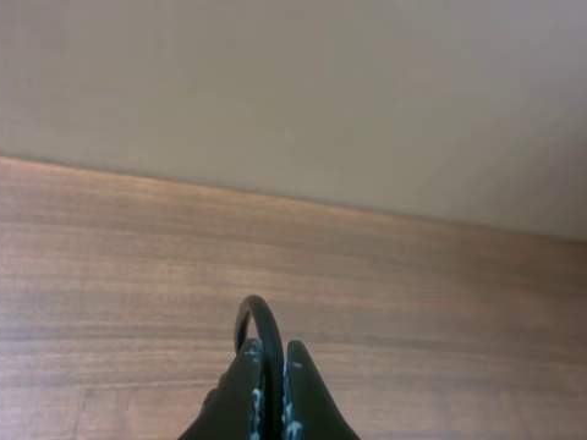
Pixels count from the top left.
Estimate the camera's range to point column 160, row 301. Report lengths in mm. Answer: 420
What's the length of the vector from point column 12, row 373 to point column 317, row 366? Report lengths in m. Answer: 0.288
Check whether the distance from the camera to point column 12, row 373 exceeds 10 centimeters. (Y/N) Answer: Y
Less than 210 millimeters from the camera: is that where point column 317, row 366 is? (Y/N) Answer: N
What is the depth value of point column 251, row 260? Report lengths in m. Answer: 0.497
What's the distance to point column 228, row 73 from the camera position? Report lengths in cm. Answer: 44.5
